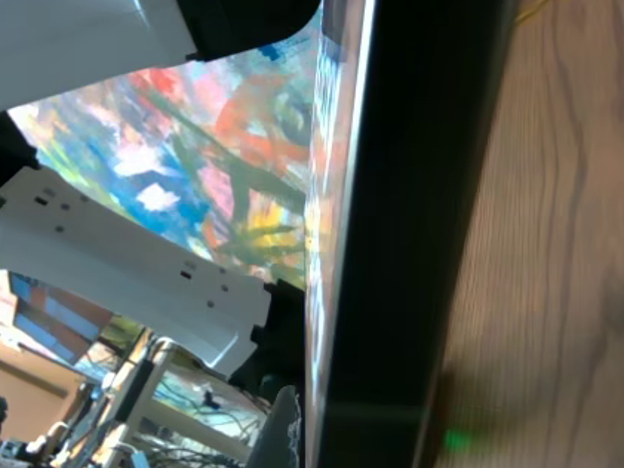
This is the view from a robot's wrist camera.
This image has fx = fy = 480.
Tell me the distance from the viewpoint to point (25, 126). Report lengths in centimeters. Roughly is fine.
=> 126 cm
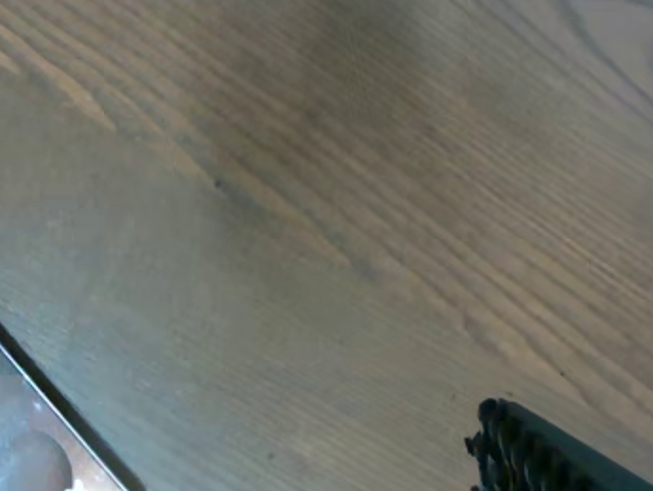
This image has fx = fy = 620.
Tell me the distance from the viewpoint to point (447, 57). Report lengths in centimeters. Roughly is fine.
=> 41 cm
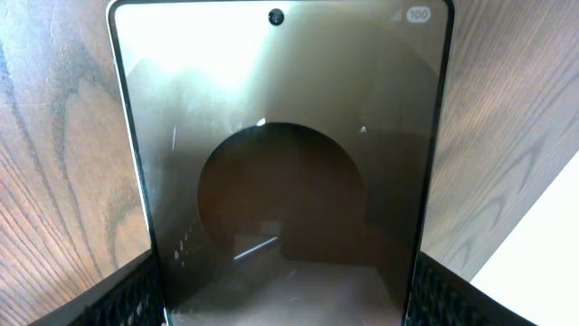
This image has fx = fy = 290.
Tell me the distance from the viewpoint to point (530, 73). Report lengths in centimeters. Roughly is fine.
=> 29 cm
